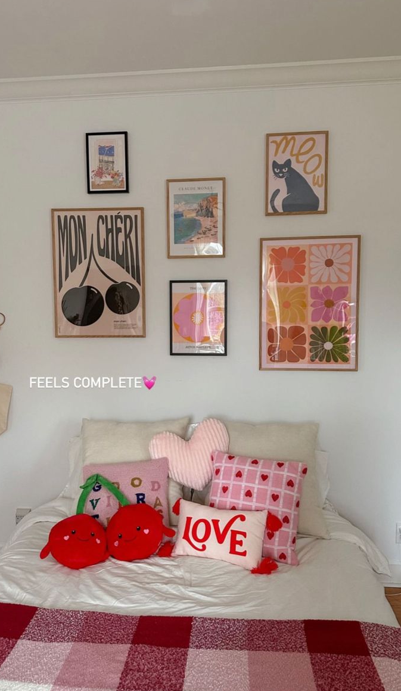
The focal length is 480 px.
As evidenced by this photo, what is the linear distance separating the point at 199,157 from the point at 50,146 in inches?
29.2

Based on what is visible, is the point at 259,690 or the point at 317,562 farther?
the point at 317,562

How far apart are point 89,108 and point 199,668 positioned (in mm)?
2338

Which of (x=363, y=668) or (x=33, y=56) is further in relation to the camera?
(x=33, y=56)

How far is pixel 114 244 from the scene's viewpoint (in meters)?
2.37

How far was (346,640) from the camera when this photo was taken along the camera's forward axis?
1314 mm

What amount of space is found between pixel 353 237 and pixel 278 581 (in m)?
1.51

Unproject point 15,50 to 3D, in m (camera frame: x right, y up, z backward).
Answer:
(-0.79, 1.26, -2.07)

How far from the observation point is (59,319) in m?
2.42

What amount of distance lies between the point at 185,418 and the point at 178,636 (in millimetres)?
1091

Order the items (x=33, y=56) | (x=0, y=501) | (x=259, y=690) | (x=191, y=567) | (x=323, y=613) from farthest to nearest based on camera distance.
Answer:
(x=0, y=501)
(x=33, y=56)
(x=191, y=567)
(x=323, y=613)
(x=259, y=690)

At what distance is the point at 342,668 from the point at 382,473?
1251 mm

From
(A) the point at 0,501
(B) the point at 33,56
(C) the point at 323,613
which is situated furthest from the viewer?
(A) the point at 0,501

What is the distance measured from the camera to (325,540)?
1.96 m

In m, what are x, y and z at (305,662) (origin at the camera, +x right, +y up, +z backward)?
(0.27, -0.82, -1.23)

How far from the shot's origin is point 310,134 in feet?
7.34

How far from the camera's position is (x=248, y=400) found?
2371mm

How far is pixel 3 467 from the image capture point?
2515 mm

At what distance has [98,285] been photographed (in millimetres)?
2390

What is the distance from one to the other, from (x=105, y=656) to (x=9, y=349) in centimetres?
163

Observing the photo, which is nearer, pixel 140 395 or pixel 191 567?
pixel 191 567

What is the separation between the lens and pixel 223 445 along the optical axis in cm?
214

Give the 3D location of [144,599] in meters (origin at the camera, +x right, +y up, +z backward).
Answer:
(-0.18, -0.82, -1.55)
